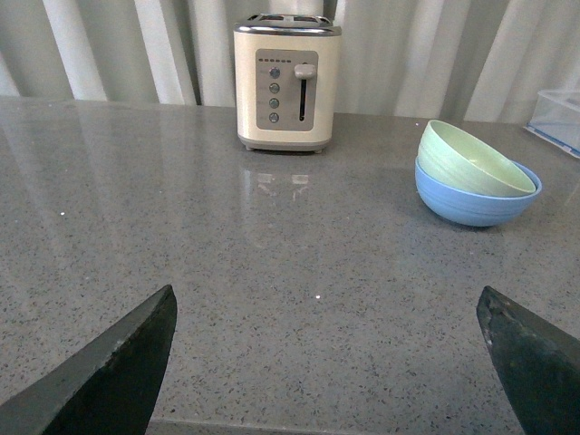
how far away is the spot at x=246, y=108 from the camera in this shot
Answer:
0.529 m
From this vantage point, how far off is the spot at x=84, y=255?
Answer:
0.344 m
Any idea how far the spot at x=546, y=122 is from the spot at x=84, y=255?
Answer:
0.808 m
